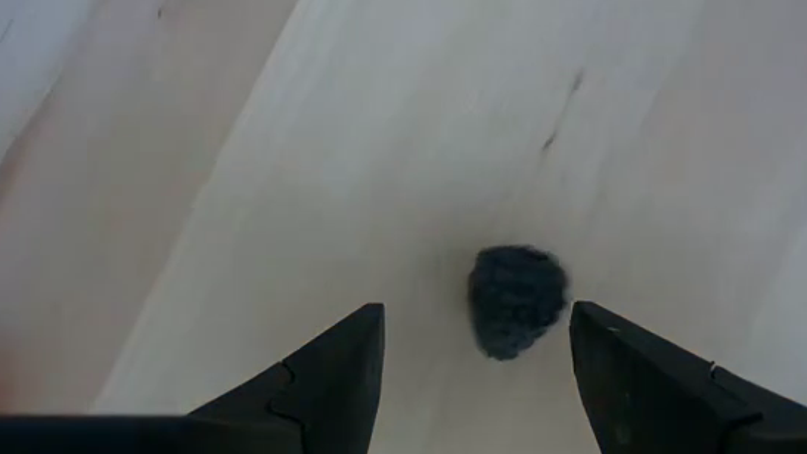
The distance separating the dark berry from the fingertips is 1.3cm.
